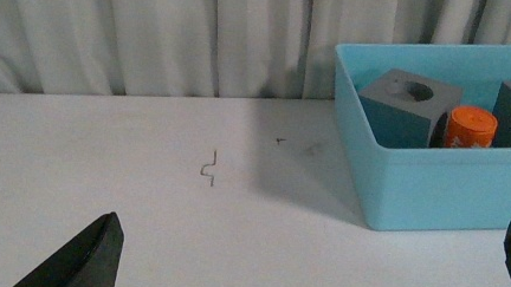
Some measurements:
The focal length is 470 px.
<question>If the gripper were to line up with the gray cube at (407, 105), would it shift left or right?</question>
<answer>Right</answer>
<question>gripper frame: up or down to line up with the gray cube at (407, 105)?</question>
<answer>Down</answer>
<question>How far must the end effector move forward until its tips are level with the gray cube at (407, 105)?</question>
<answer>362 mm</answer>
